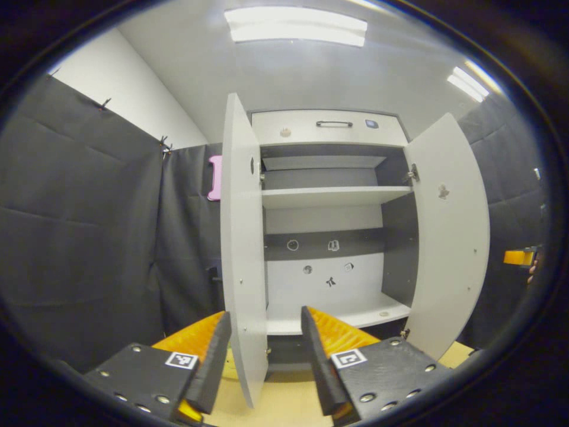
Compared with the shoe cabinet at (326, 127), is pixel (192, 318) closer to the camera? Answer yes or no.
No
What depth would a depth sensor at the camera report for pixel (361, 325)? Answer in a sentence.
Pixel (361, 325) sits about 0.47 metres away.
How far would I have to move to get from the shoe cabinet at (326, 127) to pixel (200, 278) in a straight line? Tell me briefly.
Roughly 0.89 metres in a straight line.
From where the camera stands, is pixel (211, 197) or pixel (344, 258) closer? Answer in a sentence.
Pixel (344, 258) is in front.
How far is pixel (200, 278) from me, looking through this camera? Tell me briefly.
Somewhere near 0.80 metres.
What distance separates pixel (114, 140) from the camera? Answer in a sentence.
Pixel (114, 140) sits about 0.77 metres away.
